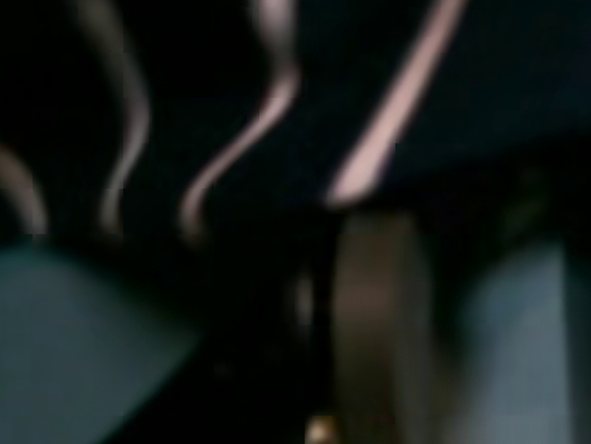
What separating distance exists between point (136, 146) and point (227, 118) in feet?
0.060

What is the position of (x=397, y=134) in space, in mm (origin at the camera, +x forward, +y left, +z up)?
(119, -16, 13)

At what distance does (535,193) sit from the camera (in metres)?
0.126

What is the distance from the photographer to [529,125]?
115 mm

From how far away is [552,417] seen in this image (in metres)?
0.132

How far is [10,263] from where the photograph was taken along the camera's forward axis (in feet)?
0.524

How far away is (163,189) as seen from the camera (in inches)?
5.45

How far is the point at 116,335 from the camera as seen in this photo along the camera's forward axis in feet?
0.508

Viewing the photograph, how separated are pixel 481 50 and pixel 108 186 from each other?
68 millimetres

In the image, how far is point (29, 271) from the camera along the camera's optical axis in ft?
0.521

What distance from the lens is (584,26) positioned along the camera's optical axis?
0.386ft

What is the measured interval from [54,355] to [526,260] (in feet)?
0.294

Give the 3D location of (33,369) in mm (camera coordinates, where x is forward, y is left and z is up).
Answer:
(160, 47, -28)

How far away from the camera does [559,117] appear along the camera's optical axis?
0.377 ft

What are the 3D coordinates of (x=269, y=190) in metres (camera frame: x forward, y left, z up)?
(0.124, 0.003, 0.005)
